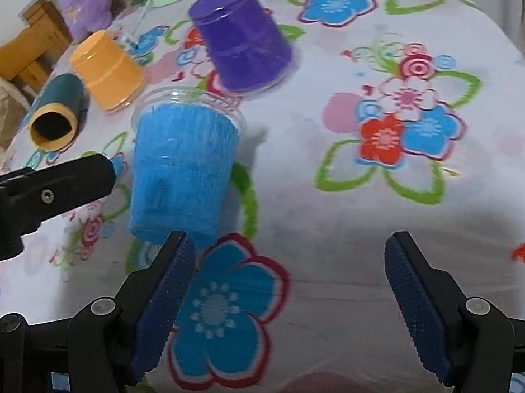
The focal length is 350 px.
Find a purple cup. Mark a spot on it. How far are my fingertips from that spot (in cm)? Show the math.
Where the fingertips would meet: pixel (291, 243), depth ~ 12.9 cm
Purple cup: pixel (250, 50), depth ~ 25.2 cm
Forward = object depth - fingertip depth = 25.2 - 12.9 = 12.3 cm
Right of the fingertips ~ -3.0 cm
Down from the fingertips ~ -11.1 cm
Straight-line distance = sqrt(forward**2 + right**2 + down**2) = sqrt(12.3**2 + (-3.0)**2 + (-11.1)**2) = 16.8 cm
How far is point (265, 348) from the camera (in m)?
0.154
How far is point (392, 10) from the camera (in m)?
0.293
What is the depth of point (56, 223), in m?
0.282
